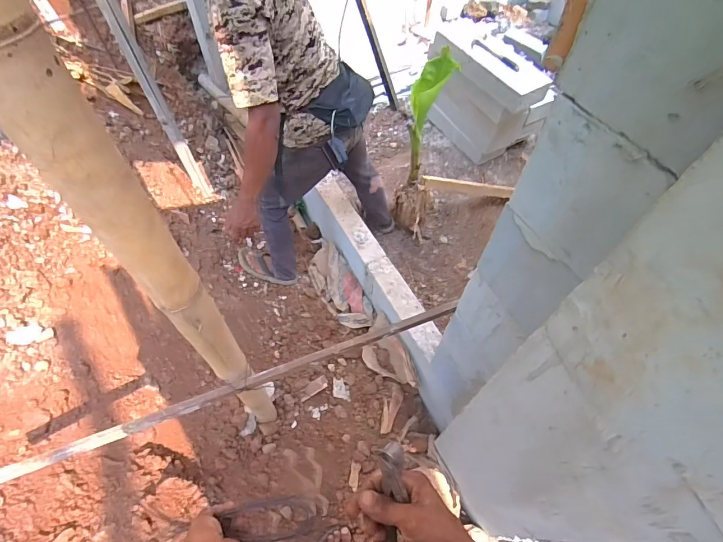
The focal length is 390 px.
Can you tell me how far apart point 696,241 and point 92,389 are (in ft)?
4.254

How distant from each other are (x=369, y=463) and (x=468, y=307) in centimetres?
73.5

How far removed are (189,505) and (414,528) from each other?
0.855 meters

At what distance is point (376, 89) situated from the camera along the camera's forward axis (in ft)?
7.354

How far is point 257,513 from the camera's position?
1.072 meters

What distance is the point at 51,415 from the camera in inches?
38.59

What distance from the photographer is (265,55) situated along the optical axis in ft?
2.735

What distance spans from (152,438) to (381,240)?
3.815 feet

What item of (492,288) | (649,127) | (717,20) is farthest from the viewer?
(492,288)

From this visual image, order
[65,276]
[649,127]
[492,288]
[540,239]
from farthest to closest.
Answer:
[65,276] > [492,288] > [540,239] > [649,127]

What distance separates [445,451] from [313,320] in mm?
659

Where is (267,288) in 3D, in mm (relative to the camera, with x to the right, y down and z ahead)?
(-387, 70, 1586)

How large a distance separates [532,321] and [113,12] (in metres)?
1.411

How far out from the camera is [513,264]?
678mm

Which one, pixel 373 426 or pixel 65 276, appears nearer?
pixel 65 276

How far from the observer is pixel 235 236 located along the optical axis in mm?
1585

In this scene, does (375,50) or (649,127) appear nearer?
(649,127)

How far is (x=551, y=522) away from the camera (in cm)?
70.6

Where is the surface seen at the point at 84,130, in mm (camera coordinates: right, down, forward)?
(-232, -118, 323)

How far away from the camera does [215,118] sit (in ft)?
6.686

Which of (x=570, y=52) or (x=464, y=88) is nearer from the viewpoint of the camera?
(x=570, y=52)

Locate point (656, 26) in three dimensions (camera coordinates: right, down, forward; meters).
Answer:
(0.273, -0.226, 0.356)

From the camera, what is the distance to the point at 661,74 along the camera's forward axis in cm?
36.6
